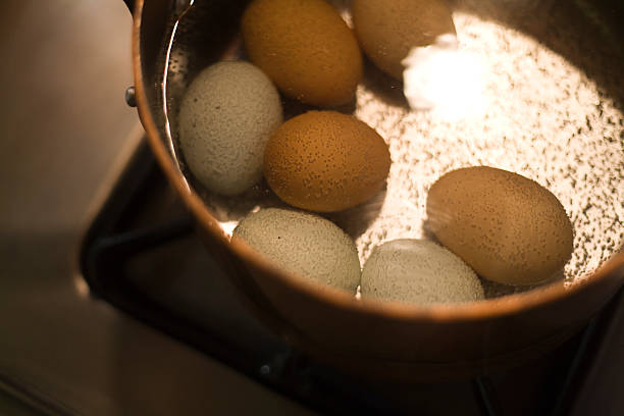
how far the white speckled egg near x=228, y=125 from the brown egg near x=501, y=224
Answer in cm. Digits only.

11.0

Let me check the distance from pixel x=227, y=70 to pixel x=395, y=39. Answer in cm. Digits only.

7.1

Depth to the brown egg near x=501, y=224, please. Answer in cm. Digits only.

31.5

Camera-to-pixel x=401, y=104 range, in cm? Digits only.

36.7

How far off is the white speckled egg near x=228, y=125 from whoever took this picture, in cm? Digits only.

33.3

What's the camera depth reading for pixel x=291, y=103, in cm? Digits only.

35.4

How much distance separates the camera from pixel x=395, y=39, in cm? Digits only.

35.9

